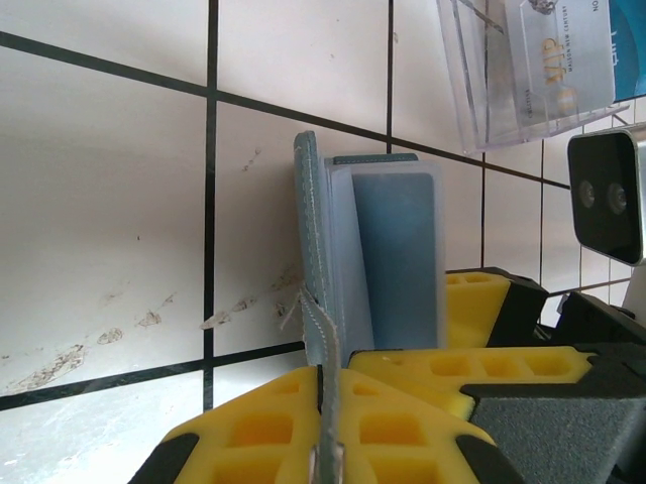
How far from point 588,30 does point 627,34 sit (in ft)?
0.110

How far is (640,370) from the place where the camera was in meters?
0.097

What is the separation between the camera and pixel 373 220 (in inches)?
4.60

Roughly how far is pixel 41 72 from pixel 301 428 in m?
0.121

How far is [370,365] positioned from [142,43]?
0.126 m

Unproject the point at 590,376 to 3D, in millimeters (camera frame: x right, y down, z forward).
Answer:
(65, 32, 95)

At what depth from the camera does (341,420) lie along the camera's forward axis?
0.067 meters

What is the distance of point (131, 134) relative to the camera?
130 mm

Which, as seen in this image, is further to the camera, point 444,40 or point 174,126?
point 444,40

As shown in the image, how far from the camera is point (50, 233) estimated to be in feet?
0.380

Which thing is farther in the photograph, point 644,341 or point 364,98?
point 364,98

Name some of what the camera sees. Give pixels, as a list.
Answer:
- clear box (525, 72)

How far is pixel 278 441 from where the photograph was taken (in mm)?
71

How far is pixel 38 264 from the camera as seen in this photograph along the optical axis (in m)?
0.114

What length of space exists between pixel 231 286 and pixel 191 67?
8.2 centimetres

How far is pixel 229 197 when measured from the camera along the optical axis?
15.3 cm

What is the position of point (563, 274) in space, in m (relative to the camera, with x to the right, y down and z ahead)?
(0.230, 0.029, 0.375)
